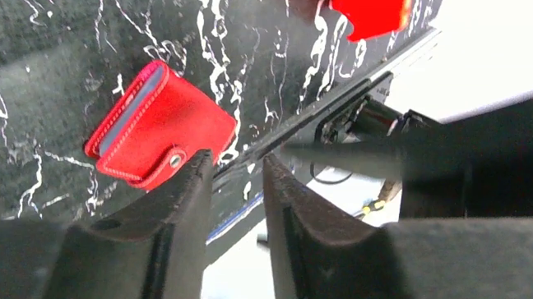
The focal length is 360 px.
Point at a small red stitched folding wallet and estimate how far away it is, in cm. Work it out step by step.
Position in the image: (166, 122)
Edges: (127, 183), (198, 90)
Apparent size = √((198 - 127)² + (183 - 90)²) = 117 px
Actual size ≈ 7.9 cm
Depth = focal length · actual size / apparent size = 360 · 7.9 / 117 = 24.3 cm
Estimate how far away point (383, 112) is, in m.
0.503
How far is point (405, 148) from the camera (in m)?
0.167
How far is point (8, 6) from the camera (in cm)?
15.5
